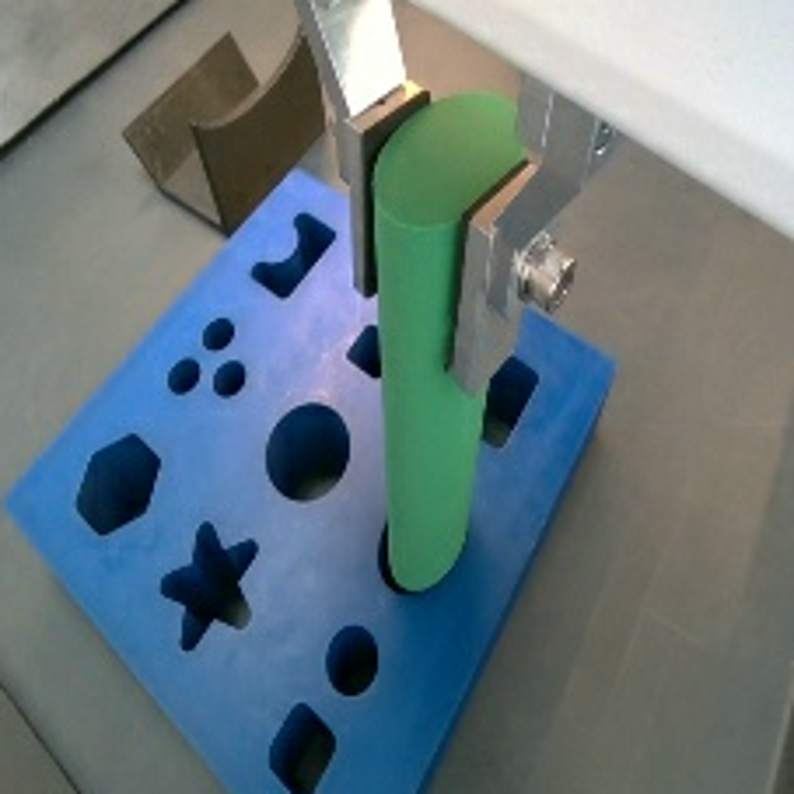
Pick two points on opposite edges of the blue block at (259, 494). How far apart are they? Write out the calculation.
Physical span ≈ 23.2 cm
Opposite edges: (94, 394), (494, 638)
Span in the image = √((494 − 94)² + (638 − 394)²) = 469 px
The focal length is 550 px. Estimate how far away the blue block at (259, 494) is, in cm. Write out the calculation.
Depth = focal length × physical span / span in the image = 550 × 23.2 / 469 = 27.2 cm
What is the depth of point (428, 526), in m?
0.203
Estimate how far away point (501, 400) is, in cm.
32.2
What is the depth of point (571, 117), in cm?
9.2
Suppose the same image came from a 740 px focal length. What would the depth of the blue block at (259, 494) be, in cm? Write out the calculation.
Depth = focal length × physical span / span in the image = 740 × 23.2 / 469 = 36.6 cm
